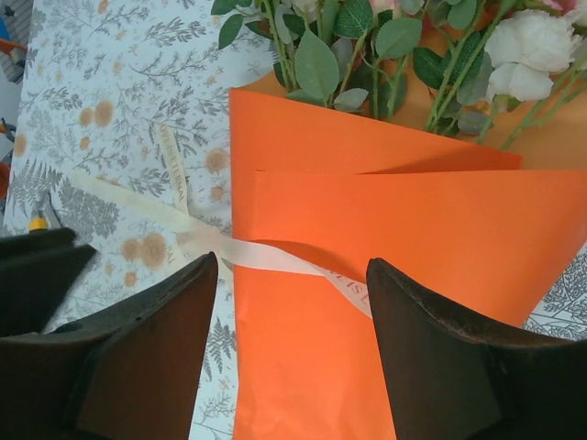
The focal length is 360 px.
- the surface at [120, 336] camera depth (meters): 0.069
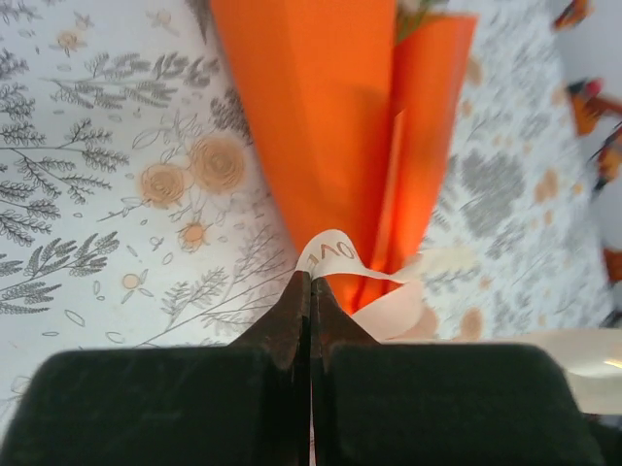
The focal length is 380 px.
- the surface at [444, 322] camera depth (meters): 0.395
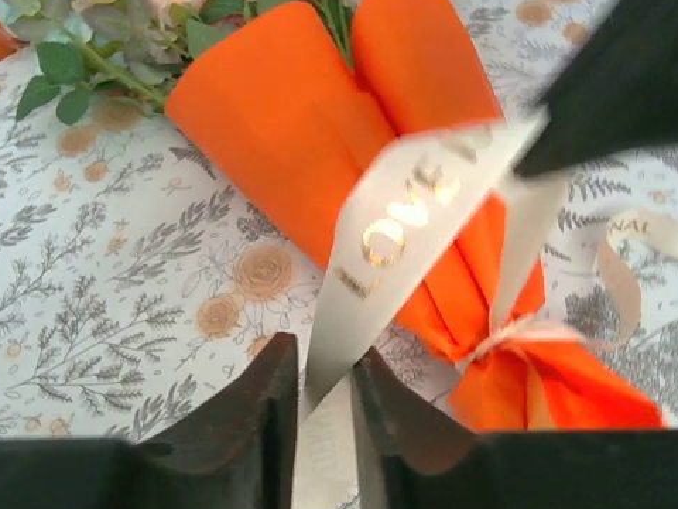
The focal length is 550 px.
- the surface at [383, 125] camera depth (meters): 0.318
